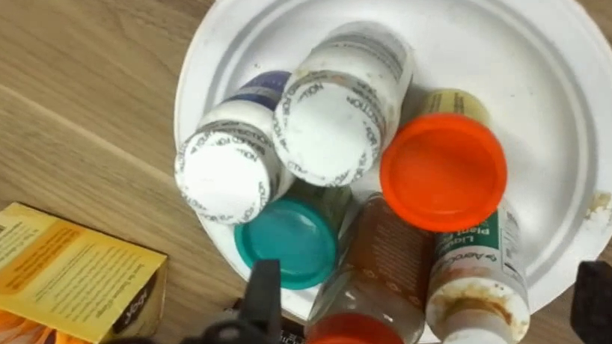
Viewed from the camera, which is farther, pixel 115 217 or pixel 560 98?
pixel 115 217

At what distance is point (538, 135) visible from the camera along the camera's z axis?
254 mm

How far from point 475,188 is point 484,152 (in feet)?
0.05

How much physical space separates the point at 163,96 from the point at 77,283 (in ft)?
0.40

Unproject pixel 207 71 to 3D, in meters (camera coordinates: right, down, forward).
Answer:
(-0.047, -0.048, 0.266)

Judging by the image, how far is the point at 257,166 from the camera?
204mm

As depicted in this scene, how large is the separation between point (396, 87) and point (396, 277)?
3.10 inches

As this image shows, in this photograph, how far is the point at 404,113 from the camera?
264 millimetres

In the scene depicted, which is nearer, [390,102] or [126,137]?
[390,102]

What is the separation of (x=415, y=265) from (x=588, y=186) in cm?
8.7

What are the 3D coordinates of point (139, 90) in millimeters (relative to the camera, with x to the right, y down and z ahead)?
(-90, -44, 304)

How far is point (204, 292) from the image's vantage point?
364 millimetres

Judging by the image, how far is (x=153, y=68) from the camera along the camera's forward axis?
0.30 meters

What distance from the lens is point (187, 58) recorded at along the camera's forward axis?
0.27m

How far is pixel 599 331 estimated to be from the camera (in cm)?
13.9

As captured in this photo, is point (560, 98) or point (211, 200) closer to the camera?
point (211, 200)

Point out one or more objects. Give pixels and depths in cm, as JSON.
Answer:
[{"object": "white plate", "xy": [541, 102], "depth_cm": 24.6}, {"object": "red-capped bottle", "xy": [377, 293], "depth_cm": 21.8}]

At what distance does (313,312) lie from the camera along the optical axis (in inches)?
9.06
